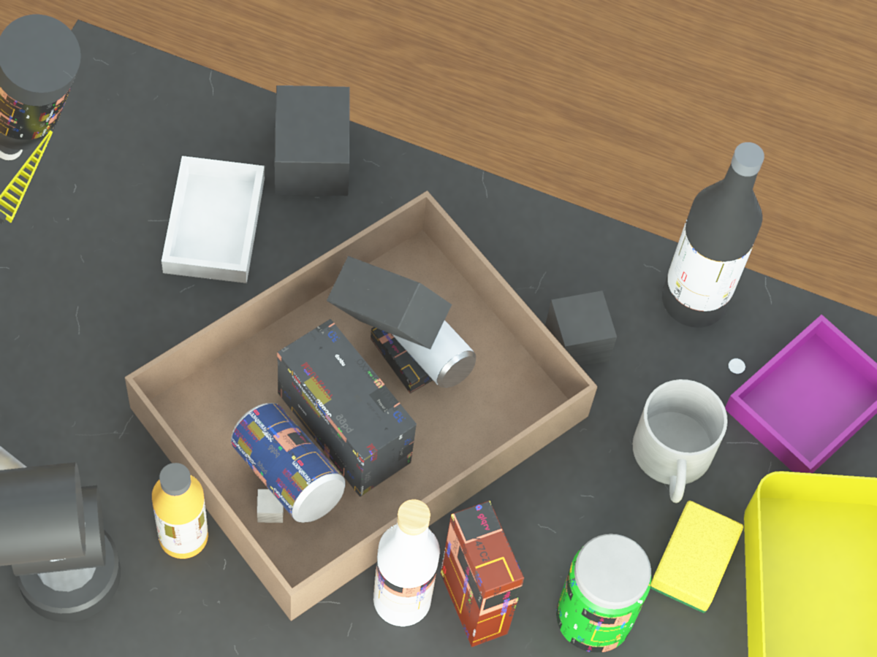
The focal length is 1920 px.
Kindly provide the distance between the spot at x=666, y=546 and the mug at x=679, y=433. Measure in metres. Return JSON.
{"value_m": 0.13}

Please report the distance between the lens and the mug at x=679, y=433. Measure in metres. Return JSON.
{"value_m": 2.11}

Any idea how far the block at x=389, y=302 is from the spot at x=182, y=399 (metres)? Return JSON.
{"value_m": 0.26}

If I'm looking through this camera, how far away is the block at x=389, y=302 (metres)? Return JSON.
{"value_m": 2.02}

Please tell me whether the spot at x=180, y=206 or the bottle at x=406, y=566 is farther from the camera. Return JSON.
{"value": "spot at x=180, y=206"}

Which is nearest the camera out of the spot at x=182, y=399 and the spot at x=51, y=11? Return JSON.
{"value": "spot at x=182, y=399"}

